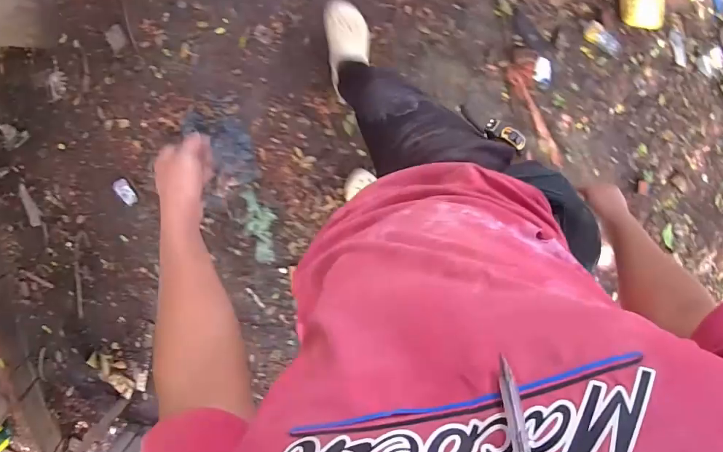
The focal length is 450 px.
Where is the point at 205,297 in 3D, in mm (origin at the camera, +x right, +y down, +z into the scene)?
(-163, 76, 446)

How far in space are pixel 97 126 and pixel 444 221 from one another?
1.24 metres

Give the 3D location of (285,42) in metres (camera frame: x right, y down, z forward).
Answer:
(-0.220, -0.527, 1.201)

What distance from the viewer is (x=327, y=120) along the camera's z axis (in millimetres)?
1285

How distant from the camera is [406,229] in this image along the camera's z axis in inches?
15.96

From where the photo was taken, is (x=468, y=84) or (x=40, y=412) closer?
(x=468, y=84)

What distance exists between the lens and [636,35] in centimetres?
128.6

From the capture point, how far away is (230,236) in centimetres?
136.6

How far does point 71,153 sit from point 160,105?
0.36 meters

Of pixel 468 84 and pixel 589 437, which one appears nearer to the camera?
pixel 589 437

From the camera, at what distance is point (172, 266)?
465 mm

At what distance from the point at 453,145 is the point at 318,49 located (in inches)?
31.31

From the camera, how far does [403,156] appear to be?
2.087ft

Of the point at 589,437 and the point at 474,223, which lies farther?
the point at 474,223

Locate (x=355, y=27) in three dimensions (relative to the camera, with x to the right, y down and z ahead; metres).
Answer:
(-0.017, -0.537, 1.129)

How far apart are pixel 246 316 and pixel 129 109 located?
0.79 m

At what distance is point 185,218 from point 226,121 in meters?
0.84

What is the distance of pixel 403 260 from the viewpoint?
14.03 inches

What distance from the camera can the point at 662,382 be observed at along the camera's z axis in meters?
0.17

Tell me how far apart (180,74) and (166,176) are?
32.38 inches

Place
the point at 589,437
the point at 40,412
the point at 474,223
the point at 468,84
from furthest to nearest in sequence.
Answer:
the point at 40,412 > the point at 468,84 > the point at 474,223 > the point at 589,437

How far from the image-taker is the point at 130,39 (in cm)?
112.7

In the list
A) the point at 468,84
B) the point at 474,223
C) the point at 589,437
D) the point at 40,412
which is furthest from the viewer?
the point at 40,412
